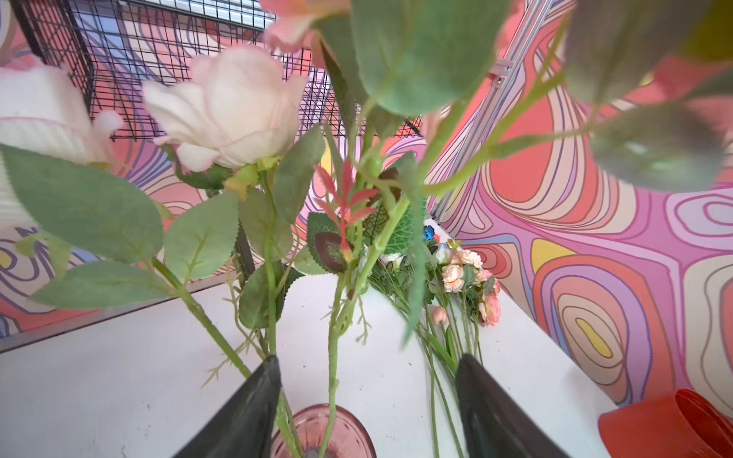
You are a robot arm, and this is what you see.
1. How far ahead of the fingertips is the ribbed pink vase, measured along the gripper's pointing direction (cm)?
6.6
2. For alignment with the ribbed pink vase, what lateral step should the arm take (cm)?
left 1.6
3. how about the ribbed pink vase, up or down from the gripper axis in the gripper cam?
down
